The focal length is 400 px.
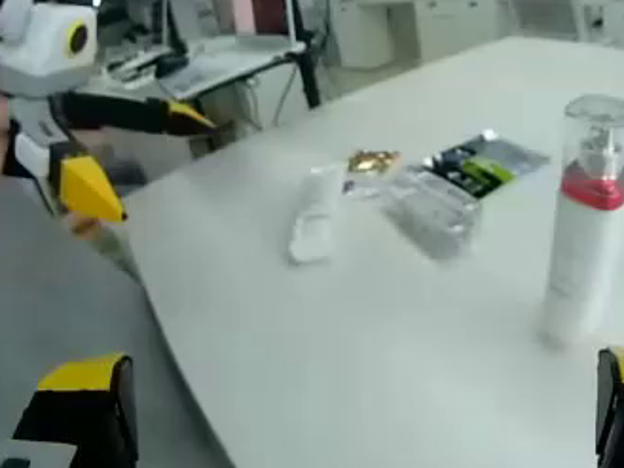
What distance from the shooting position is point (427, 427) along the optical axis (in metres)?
0.224

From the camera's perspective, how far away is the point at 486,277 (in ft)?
1.023

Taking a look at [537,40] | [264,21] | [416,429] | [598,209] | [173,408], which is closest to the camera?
[598,209]

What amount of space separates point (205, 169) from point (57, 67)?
427mm

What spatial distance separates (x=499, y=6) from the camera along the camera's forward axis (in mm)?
2046

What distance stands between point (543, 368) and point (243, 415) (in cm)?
20.7

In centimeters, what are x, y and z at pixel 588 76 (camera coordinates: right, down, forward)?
(56.2, -31.1, 63.3)

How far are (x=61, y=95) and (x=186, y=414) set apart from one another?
0.864ft

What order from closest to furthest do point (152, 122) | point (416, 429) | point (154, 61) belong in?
point (416, 429) < point (152, 122) < point (154, 61)

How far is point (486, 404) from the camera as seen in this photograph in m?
0.223

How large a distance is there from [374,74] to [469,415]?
3657mm

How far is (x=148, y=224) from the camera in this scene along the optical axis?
54.4cm

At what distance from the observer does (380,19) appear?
131.77 inches

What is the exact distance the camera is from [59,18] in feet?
0.697

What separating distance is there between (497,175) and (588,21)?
2000mm

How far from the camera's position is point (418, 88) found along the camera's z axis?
2.511ft

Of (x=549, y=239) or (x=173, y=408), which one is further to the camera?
(x=549, y=239)

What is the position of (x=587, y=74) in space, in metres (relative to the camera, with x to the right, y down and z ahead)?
(0.567, -0.320, 0.643)

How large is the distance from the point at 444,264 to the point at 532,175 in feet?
0.591

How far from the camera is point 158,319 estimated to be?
37.3 cm

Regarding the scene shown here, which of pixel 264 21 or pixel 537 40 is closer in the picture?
pixel 264 21

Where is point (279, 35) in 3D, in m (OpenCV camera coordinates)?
(-0.073, -0.390, 0.727)

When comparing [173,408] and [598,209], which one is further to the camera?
[173,408]
